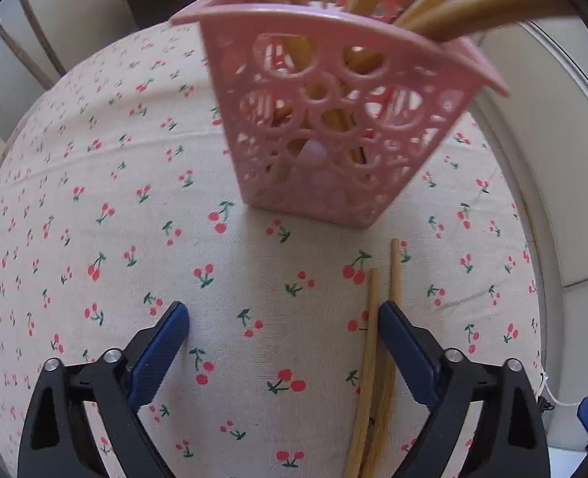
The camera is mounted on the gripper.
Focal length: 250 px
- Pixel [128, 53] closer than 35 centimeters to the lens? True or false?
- True.
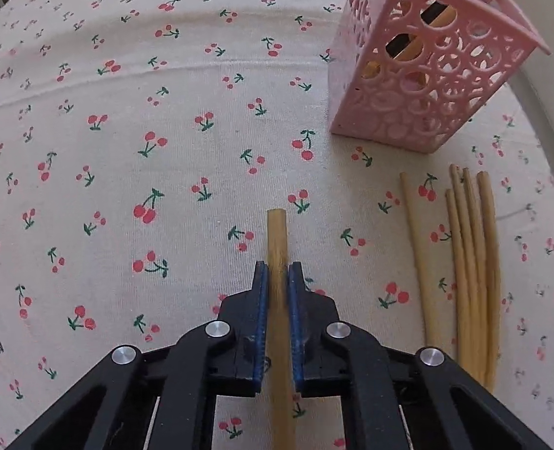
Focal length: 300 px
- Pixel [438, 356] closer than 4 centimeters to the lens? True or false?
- False.
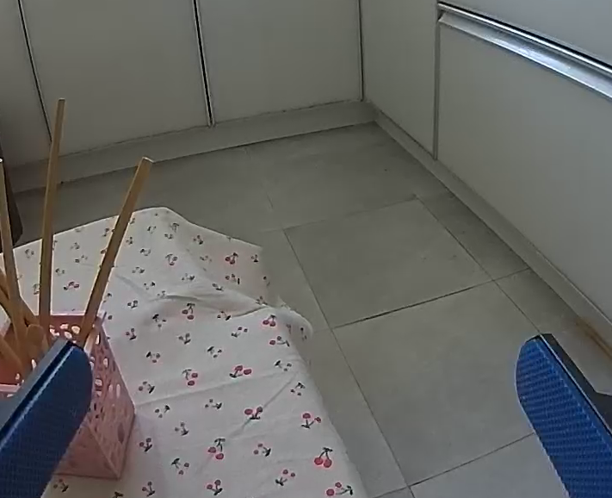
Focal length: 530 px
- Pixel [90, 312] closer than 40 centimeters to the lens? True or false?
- True.
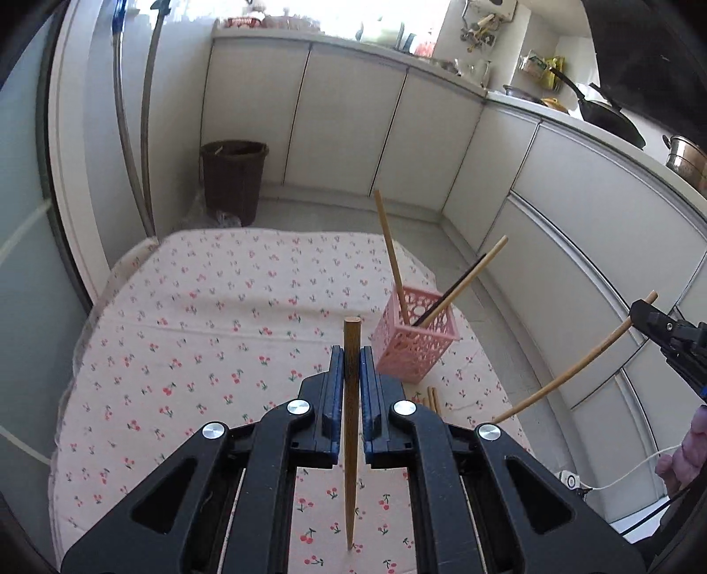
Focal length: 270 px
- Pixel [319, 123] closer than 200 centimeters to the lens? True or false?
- True.
